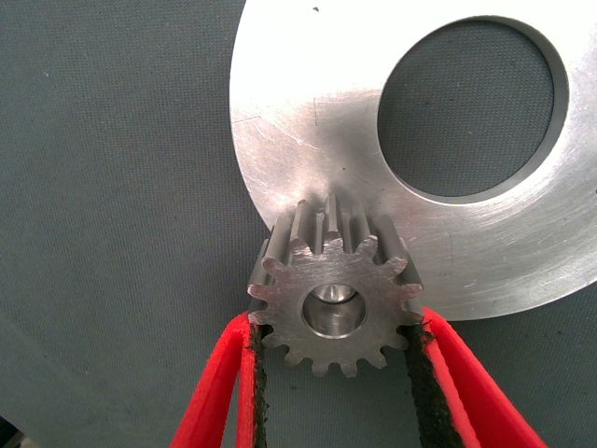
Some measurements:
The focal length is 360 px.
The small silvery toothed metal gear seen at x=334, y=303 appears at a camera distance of 9.1 cm.
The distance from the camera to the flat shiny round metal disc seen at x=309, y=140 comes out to 10.7 cm.
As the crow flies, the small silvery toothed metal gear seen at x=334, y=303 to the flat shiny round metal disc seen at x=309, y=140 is 4.8 cm.
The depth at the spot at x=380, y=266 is 7.7 cm.
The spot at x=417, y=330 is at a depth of 8.1 cm.
